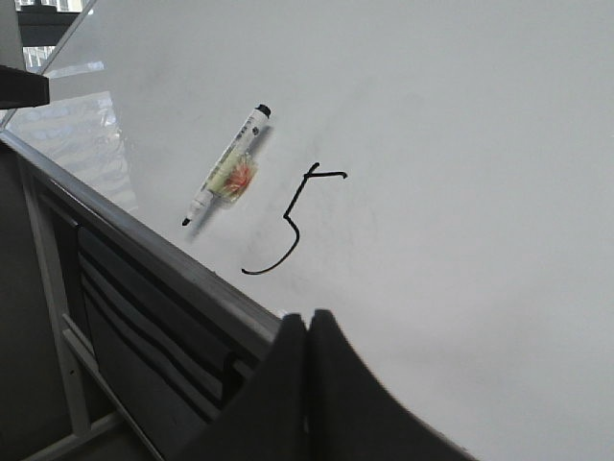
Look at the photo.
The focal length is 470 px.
**Question:** Let me know the depth of the surface at (126, 147). Round it.
**Answer:** 23 inches

**Question:** I'd like the distance from the camera to the surface at (344, 191). Round it.
**Answer:** 15 inches

**Question:** Estimate the camera's range to the surface at (37, 336). Round it.
**Answer:** 40 inches

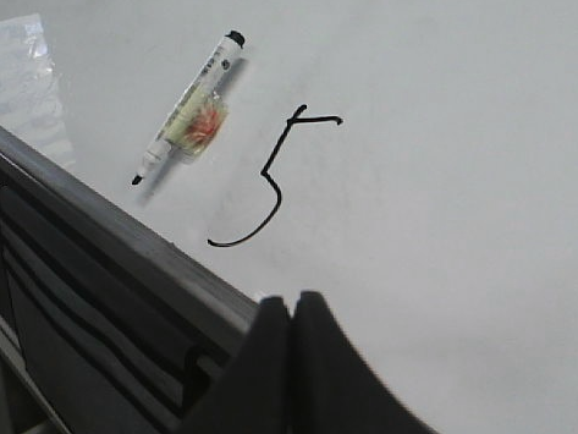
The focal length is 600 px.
**Question:** Let me know the depth of the surface at (561, 92). Round it.
**Answer:** 12 inches

**Question:** I'd like the distance from the camera to the surface at (42, 191). Round it.
**Answer:** 21 inches

**Question:** Estimate the camera's range to the surface at (412, 153). Round it.
**Answer:** 14 inches

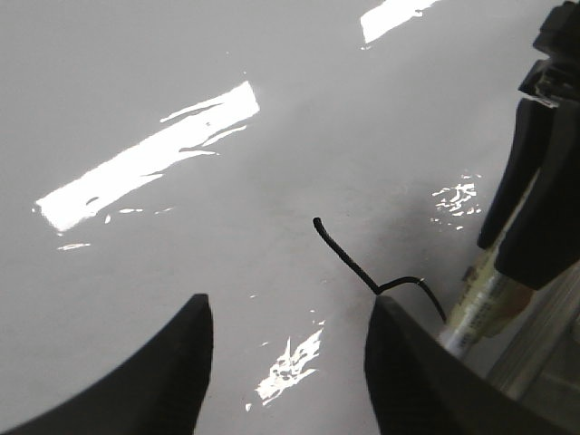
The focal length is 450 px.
**Question:** Let me know the depth of the surface at (526, 24). Round it.
**Answer:** 15 inches

**Question:** I'd like the distance from the camera to the surface at (8, 286). Round it.
**Answer:** 8 inches

**Question:** Estimate the camera's range to the surface at (181, 14). Round it.
**Answer:** 11 inches

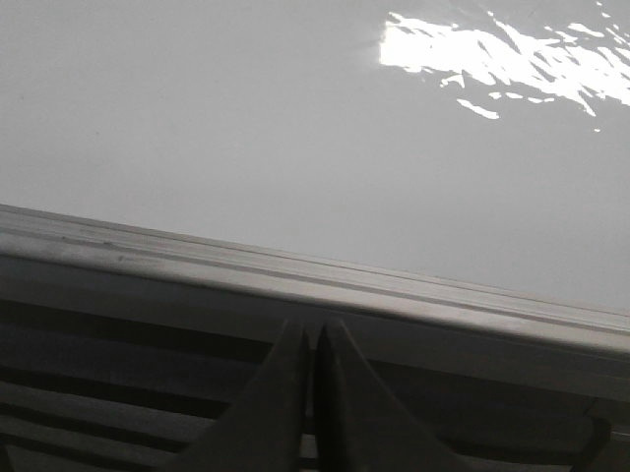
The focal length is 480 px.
**Question:** Let me know the depth of the surface at (70, 263). Round it.
**Answer:** 7 inches

**Question:** I'd like the distance from the camera to the surface at (278, 161). Round it.
**Answer:** 8 inches

**Question:** Estimate the camera's range to the surface at (148, 250). Round it.
**Answer:** 8 inches

